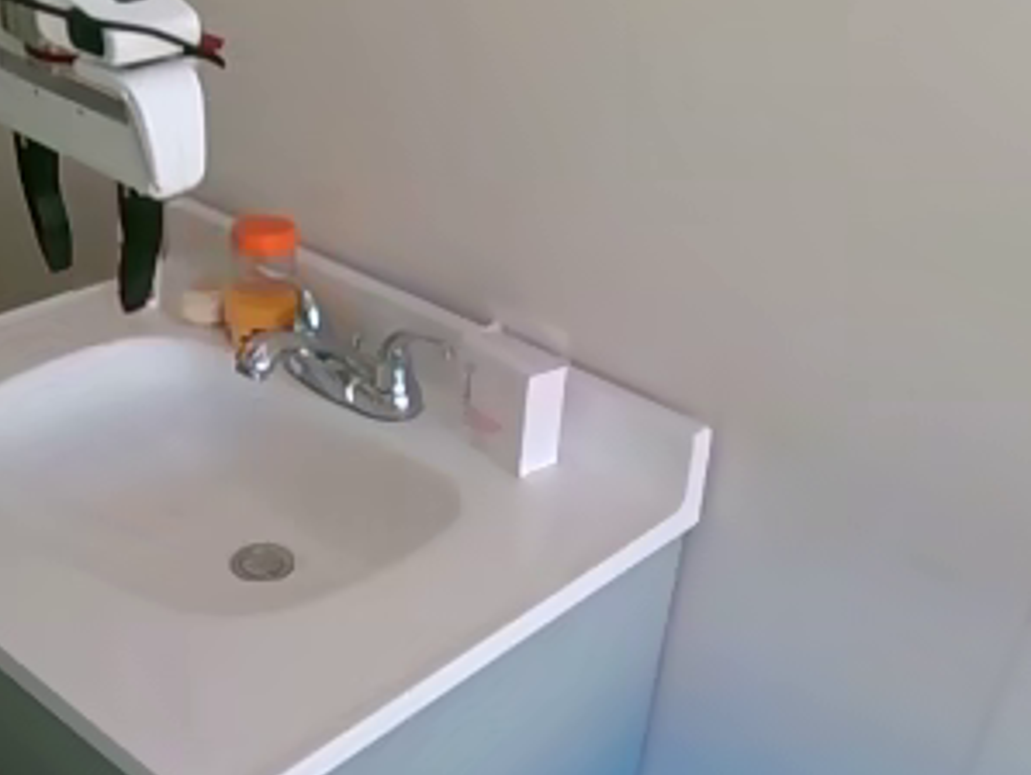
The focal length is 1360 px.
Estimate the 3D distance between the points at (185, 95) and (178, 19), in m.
0.042
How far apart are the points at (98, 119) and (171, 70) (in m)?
0.062
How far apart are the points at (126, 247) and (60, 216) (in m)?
0.094
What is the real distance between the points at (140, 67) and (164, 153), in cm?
4.9
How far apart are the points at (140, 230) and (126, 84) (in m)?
0.107
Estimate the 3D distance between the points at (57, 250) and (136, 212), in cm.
11.7
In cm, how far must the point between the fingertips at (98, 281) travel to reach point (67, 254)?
4.2
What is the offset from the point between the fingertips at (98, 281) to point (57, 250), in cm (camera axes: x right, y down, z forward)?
-3.2, -2.5, 1.3
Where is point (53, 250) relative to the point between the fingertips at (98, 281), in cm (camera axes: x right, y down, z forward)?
-3.4, -2.4, 1.1
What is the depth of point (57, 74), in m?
0.841
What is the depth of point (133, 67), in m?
0.780
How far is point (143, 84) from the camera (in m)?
0.780
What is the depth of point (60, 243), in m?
0.946
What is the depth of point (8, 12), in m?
0.800
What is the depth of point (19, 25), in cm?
79.9
